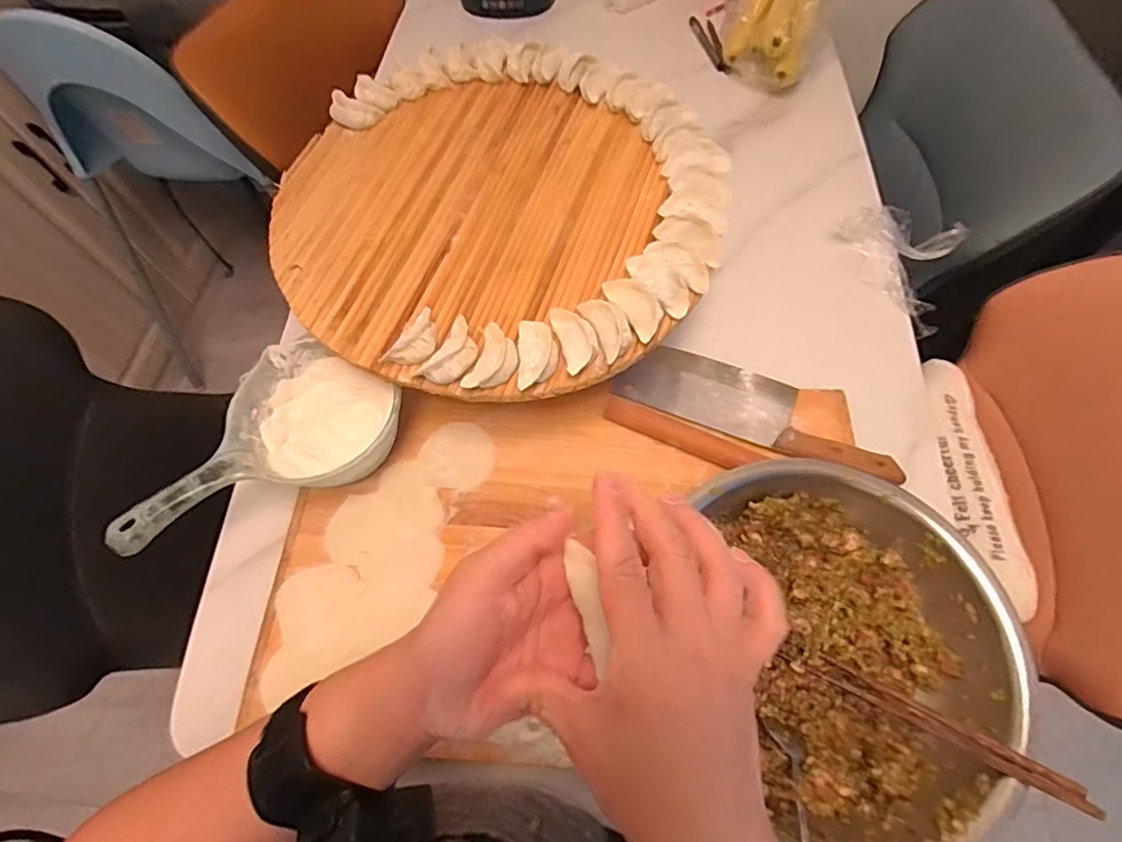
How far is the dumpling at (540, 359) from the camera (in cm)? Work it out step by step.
Endpoints: (526, 320), (525, 389)
Actual span ~ 6.1 cm
Span in pixels = sqrt((526 - 525)**2 + (389 - 320)**2) = 69 px
Focal length ~ 540 px
Distance from the camera = focal length * actual span / span in pixels = 540 * 6.1 / 69 = 47.7 cm
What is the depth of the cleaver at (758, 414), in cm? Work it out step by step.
Endpoints: (611, 385), (903, 470)
Actual span ~ 33.8 cm
Span in pixels = sqrt((903 - 611)**2 + (470 - 385)**2) = 304 px
Distance from the camera = focal length * actual span / span in pixels = 540 * 33.8 / 304 = 60.0 cm
